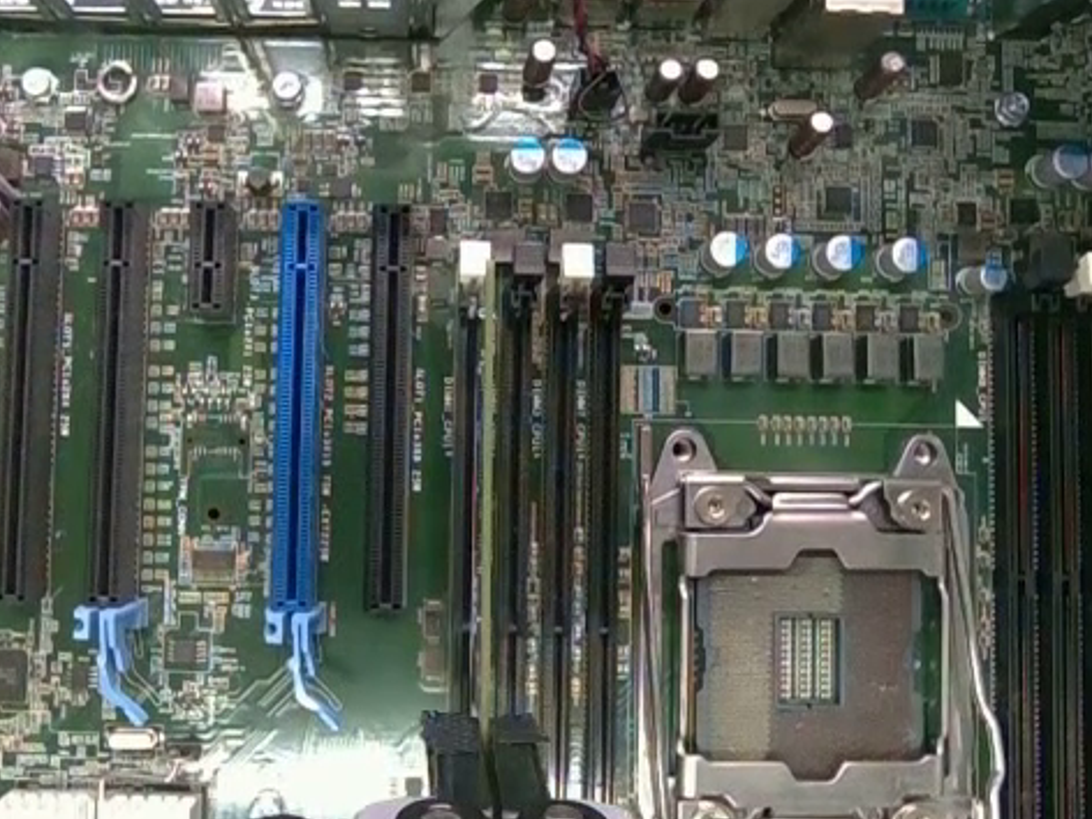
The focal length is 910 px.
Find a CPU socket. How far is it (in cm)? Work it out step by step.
Location: (813, 695)
Endpoints: (634, 654), (984, 664)
Size in the image = sqrt((984 - 634)^2 + (664 - 654)^2) = 350 px
True size: about 7.8 cm
Distance from the camera = focal length * true size / size in the image = 910 * 7.8 / 350 = 20.3 cm
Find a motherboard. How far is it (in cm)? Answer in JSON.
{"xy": [389, 382], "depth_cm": 20.9}
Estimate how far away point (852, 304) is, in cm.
21.2
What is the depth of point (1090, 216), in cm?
21.5
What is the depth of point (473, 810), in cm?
10.4
